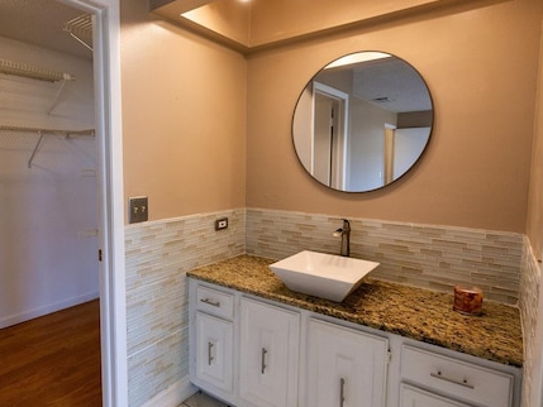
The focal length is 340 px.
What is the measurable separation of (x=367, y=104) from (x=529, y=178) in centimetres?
83

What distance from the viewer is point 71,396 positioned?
76.9 inches

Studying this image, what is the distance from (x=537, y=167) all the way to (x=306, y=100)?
3.91ft

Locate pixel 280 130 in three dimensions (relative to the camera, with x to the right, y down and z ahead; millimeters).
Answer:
(43, -484, 2269)

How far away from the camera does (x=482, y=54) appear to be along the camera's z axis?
1.71 meters

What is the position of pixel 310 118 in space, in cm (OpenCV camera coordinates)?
(23, -54, 217)

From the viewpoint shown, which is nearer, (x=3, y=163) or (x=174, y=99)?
(x=174, y=99)

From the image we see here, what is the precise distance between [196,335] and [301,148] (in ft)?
4.31

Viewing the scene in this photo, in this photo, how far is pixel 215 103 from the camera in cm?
215

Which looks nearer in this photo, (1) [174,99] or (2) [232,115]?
(1) [174,99]

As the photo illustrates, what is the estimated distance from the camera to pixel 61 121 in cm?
294

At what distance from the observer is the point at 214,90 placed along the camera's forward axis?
6.97 feet

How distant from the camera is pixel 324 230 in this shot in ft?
7.06

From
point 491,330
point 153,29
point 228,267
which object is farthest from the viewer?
point 228,267

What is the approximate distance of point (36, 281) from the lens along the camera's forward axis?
2854 millimetres

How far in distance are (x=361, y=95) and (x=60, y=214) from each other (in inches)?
110

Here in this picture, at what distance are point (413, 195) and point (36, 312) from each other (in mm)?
3221

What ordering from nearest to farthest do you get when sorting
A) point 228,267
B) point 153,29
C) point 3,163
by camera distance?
point 153,29
point 228,267
point 3,163

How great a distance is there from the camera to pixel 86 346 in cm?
249

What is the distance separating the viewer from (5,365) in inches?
85.2

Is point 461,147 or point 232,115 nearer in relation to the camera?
point 461,147

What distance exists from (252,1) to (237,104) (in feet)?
2.15

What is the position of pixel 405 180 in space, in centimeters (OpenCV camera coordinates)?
(70, -13, 193)
